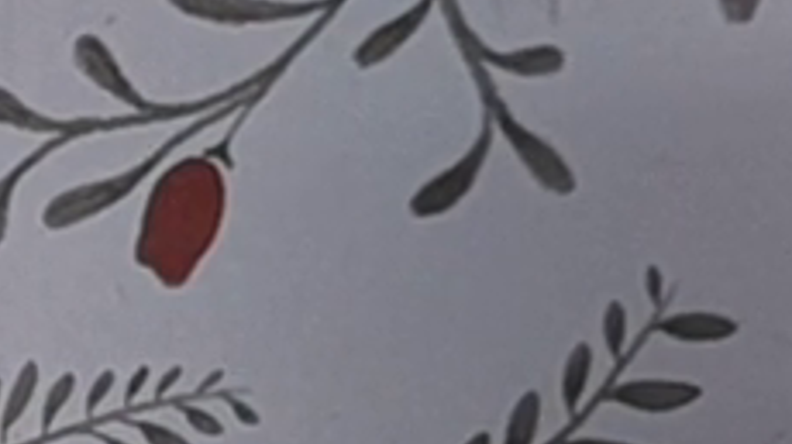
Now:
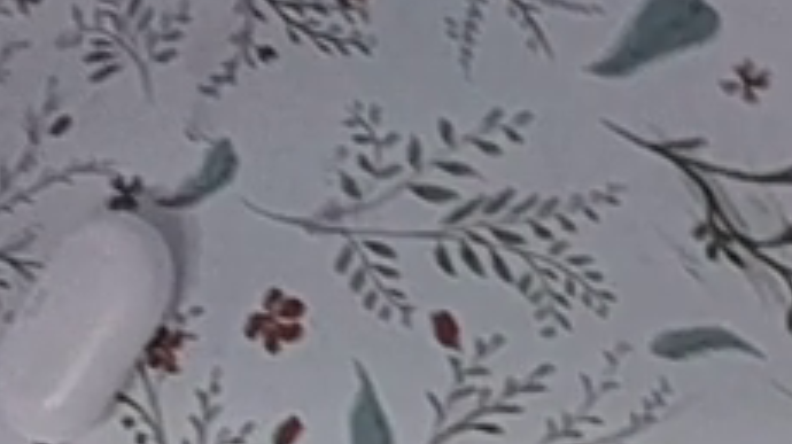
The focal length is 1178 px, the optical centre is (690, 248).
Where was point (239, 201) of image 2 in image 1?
out of view
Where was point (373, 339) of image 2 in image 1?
out of view
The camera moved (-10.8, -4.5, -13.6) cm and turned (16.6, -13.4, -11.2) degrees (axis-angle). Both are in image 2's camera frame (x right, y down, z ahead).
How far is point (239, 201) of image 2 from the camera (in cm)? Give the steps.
In image 1: out of view, so can't triangulate
Depth ≈ 29.8 cm
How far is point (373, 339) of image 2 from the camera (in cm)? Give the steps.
In image 1: out of view, so can't triangulate
Depth ≈ 27.9 cm
